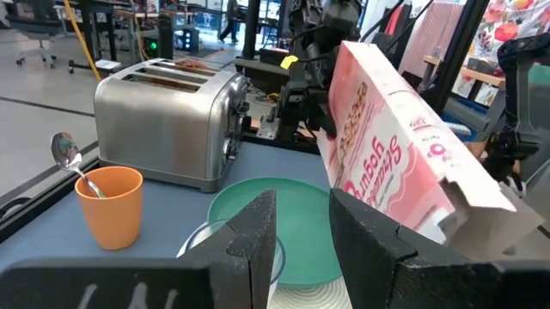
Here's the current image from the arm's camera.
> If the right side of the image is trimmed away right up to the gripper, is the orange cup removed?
No
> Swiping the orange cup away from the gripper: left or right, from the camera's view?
Left
